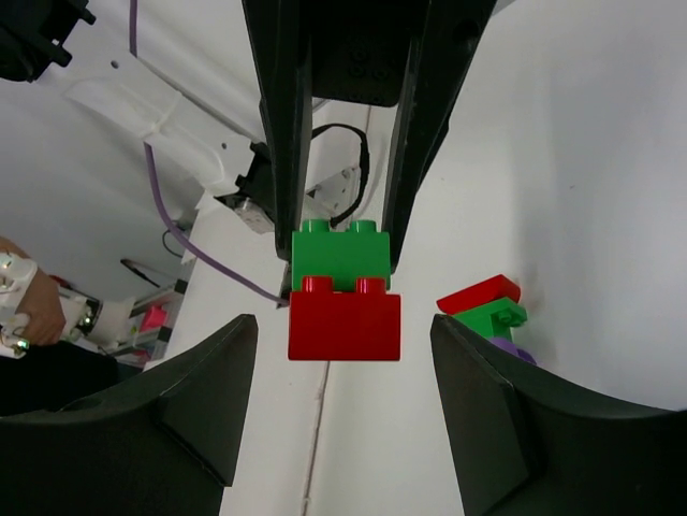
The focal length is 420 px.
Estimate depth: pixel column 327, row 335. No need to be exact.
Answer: Roughly 12 cm.
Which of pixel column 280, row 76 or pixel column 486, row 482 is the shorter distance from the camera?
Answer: Pixel column 486, row 482.
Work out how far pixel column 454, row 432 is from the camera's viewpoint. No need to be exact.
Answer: Roughly 12 cm.
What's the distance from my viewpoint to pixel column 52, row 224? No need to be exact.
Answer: Roughly 152 cm.
